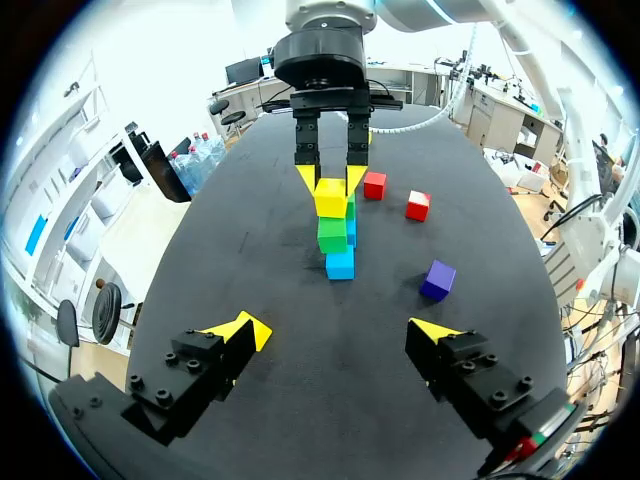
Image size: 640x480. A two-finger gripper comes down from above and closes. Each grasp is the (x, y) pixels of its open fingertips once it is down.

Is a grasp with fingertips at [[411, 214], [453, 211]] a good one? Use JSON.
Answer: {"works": false, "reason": "finger_hits_object"}

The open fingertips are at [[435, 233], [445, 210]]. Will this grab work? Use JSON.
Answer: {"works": false, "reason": "misses"}

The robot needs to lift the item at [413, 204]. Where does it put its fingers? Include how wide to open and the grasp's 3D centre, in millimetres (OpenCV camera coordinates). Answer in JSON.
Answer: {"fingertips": [[400, 205], [433, 215]], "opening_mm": 52, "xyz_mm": [130, -51, 292]}

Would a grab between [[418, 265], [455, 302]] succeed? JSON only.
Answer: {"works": true}

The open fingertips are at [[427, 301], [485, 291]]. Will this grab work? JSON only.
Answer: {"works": false, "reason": "slips"}

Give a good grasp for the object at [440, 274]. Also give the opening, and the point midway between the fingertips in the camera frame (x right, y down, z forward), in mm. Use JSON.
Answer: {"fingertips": [[416, 275], [453, 293]], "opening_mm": 52, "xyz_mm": [123, 47, 222]}

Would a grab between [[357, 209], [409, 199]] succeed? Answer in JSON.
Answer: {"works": false, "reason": "misses"}

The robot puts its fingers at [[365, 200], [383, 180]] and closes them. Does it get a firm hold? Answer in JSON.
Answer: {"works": true}

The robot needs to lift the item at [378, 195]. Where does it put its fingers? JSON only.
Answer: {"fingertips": [[359, 187], [390, 192]]}

